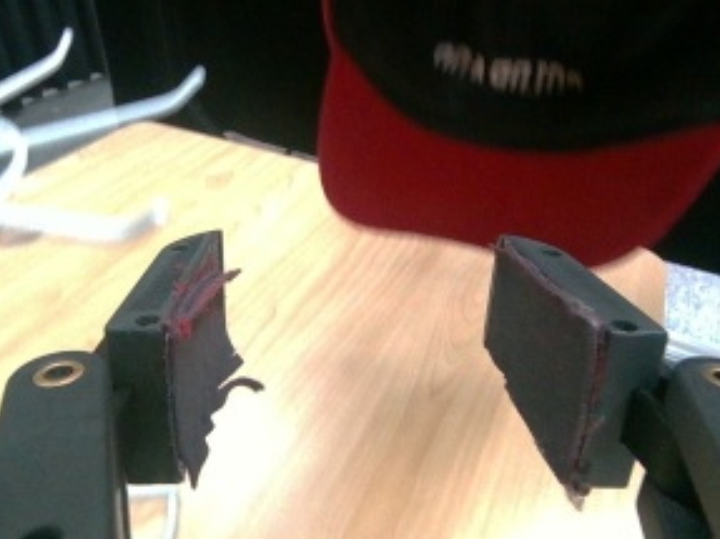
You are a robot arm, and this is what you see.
**Question:** For the surface at <450, 279> and the surface at <420, 442>, how much farther from the camera is the first, in centimetres? Just the number.
**Answer:** 12.5

**Question:** Need to know the nearer one: the surface at <543, 412> or the surface at <372, 249>.
**Answer:** surface at <543, 412>

**Question:** Which is the more faraway one, the surface at <347, 269> or the surface at <380, 520>?
**Answer:** surface at <347, 269>

